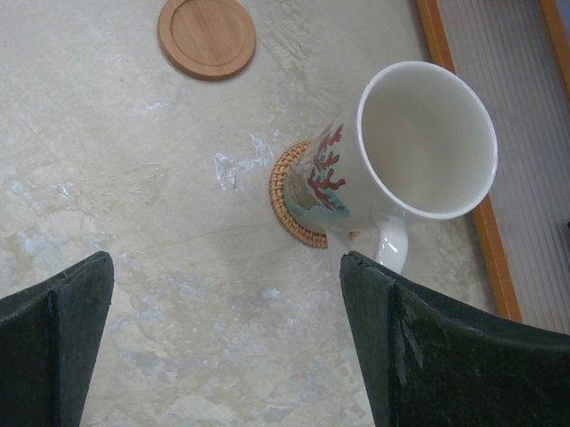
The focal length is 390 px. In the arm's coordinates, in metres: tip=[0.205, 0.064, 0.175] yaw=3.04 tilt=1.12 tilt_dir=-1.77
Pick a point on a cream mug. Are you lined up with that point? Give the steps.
Cream mug: at (394, 169)
Spot straight below the gripper: (187, 282)
Error right in the picture ~ 0.150 m
Error up in the picture ~ 0.084 m
Picture right, in the arm's axes = (cos(yaw), sin(yaw)) = (cos(3.04), sin(3.04)) = (-0.995, 0.101)
Picture up, in the arm's axes = (-sin(yaw), cos(yaw)) = (-0.101, -0.995)
Move = error right * picture right + error up * picture up = 0.150 * (-0.995, 0.101) + 0.084 * (-0.101, -0.995) = (-0.158, -0.068) m
Target = tip + move = (0.205, 0.064) + (-0.158, -0.068) = (0.047, -0.004) m
Distance to move = sqrt((-0.158)**2 + (-0.068)**2) = 0.172 m
Lined up (within 0.02 m)? 0.172 >= 0.02, so no
